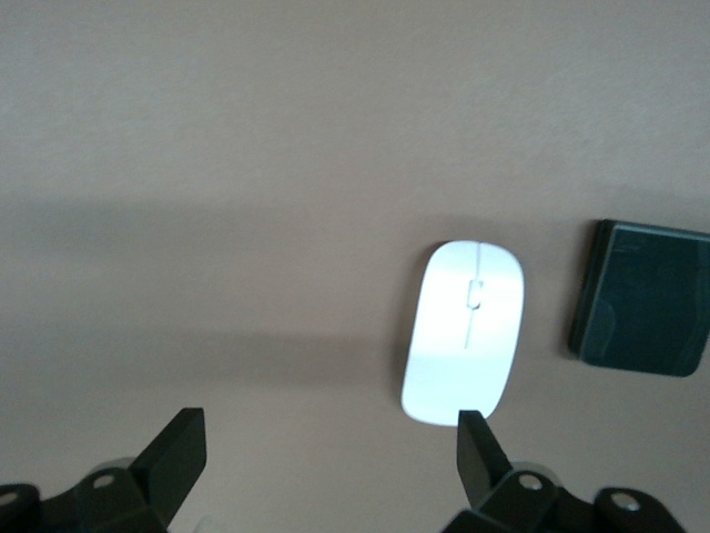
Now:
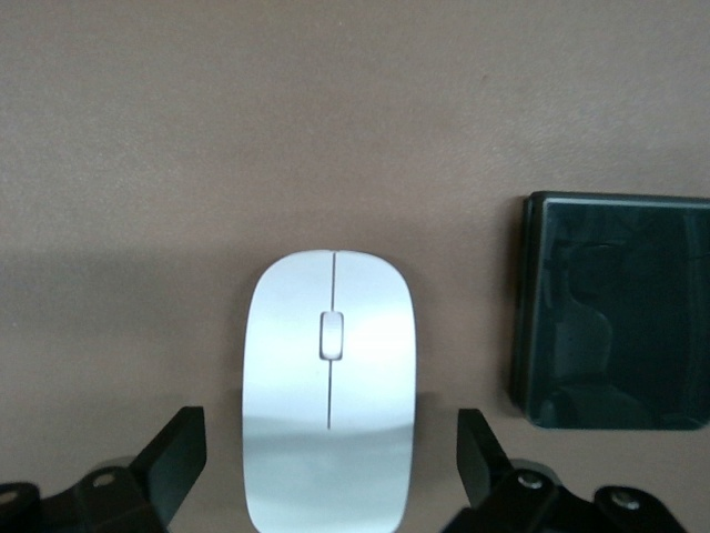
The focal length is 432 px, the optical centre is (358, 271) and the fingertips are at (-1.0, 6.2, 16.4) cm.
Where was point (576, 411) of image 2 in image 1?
[611, 357]
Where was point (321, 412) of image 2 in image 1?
[462, 338]
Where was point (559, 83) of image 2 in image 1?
[633, 150]
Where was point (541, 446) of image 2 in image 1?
[583, 381]
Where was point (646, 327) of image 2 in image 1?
[664, 310]
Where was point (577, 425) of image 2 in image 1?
[610, 366]
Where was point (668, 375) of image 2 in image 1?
[673, 341]
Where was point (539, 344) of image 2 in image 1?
[595, 313]
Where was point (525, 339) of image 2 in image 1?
[586, 309]
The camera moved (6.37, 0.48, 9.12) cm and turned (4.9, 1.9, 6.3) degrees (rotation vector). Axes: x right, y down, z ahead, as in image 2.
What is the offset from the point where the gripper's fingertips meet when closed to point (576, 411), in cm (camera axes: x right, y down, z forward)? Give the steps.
Same point in image 1: (611, 357)
Lens distortion: small
With the camera's turn undone = (611, 357) rotated by (-4.9, -1.9, -6.3) degrees = (606, 366)
Disparity in y = 366 - 411 = -45 px
Pixels from centre = 366 - 271 = 95 px
Depth = (focal length × move down - pixels from centre × move ahead) / disparity = (432 × 0.48 - 95 × 9.12) / (-45) = (207.36 - 866.4) / (-45) = -659.04 / (-45) = 14.6 cm
Right of the camera = (x - centre x) × depth / focal length = (576 - 358) × 14.6 / 432 = 7.4 cm
Down from the camera = (y - centre y) × depth / focal length = (411 - 271) × 14.6 / 432 = 4.7 cm
From the fingertips = (right, down, depth) - fingertips = (7.4, 4.7, 14.6) - (-1.0, 6.2, 16.4) = (8.4, -1.5, -1.8) cm
Between the fingers? no
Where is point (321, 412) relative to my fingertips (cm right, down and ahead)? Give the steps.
Same point in image 1: (462, 338)
Lens distortion: small
With the camera's turn undone = (462, 338) rotated by (-4.9, -1.9, -6.3) degrees = (457, 364)
Disparity in x = 457 - 321 = 136 px
Pixels from centre = 457 - 358 = 99 px
Depth = (focal length × move right - pixels from centre × move ahead) / disparity = (432 × 6.37 - 99 × 9.12) / 136 = (2751.84 - 902.88) / 136 = 1848.96 / 136 = 13.6 cm
Right of the camera = (x - centre x) × depth / focal length = (321 - 358) × 13.6 / 432 = -1.2 cm
Down from the camera = (y - centre y) × depth / focal length = (412 - 271) × 13.6 / 432 = 4.4 cm
From the fingertips = (right, down, depth) - fingertips = (-1.2, 4.4, 13.6) - (-1.0, 6.2, 16.4) = (-0.2, -1.8, -2.8) cm
Between the fingers? no
